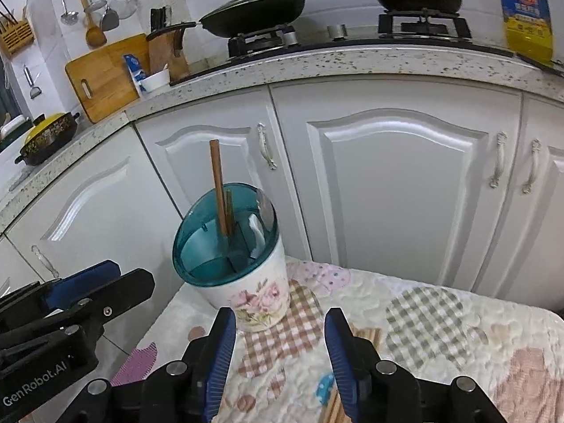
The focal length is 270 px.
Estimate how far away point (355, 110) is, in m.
0.406
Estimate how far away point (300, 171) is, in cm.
55.8
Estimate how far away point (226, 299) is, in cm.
26.3
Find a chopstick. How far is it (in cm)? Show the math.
Location: (215, 155)
Opposite edges: (213, 139), (224, 235)
Size in the image = sqrt((224 - 213)^2 + (235 - 139)^2) = 97 px
Actual size: about 11.4 cm
Depth = focal length * actual size / size in the image = 270 * 11.4 / 97 = 31.7 cm
